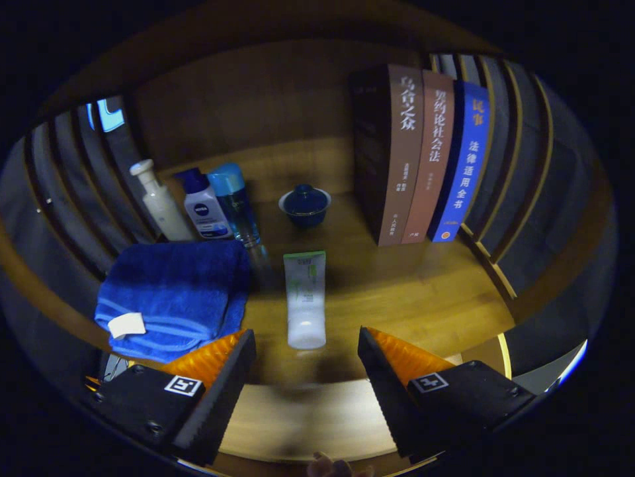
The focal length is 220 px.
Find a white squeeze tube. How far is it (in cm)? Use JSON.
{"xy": [305, 299], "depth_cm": 21.0}
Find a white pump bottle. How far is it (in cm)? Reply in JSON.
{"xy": [161, 202], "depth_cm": 25.0}
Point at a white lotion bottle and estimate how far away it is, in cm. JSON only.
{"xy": [204, 206], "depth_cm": 28.2}
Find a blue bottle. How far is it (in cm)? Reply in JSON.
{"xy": [234, 202], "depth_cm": 25.0}
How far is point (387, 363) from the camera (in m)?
0.09
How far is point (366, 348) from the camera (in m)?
0.12
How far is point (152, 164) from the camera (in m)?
0.22
